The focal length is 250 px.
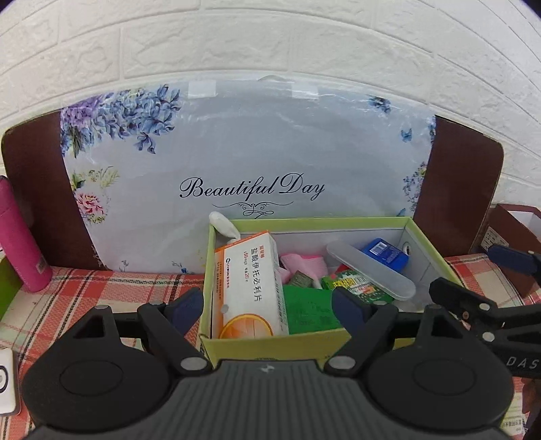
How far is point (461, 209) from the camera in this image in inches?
13.44

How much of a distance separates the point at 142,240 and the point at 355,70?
0.353 meters

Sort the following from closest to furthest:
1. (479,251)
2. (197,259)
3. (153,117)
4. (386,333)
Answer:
(386,333) < (153,117) < (197,259) < (479,251)

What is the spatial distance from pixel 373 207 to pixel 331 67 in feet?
0.626

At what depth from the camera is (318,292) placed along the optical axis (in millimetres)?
245

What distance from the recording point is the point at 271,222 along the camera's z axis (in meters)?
0.309

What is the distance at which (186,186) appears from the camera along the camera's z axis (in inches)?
11.09

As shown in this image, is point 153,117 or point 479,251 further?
point 479,251

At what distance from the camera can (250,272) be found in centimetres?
23.5

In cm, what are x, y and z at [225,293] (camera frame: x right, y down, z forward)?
(-4.0, 6.2, 23.3)

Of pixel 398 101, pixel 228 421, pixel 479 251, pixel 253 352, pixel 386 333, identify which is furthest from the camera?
pixel 479 251

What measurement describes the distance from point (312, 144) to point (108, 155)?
0.239 meters

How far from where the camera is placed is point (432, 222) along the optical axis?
0.350m

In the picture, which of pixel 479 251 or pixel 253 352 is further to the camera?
pixel 479 251

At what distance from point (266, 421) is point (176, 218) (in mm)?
292

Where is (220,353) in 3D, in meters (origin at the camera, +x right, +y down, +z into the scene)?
(-0.038, 0.101, 0.185)

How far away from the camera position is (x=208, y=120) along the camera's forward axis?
0.243 meters

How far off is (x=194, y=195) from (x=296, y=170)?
123 millimetres

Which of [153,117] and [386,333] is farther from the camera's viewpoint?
[153,117]

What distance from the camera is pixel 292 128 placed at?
257mm

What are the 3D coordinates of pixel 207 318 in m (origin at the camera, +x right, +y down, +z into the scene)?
(-0.048, 0.073, 0.192)

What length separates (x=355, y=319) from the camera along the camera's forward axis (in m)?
0.109

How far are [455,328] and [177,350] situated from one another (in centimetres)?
9.3
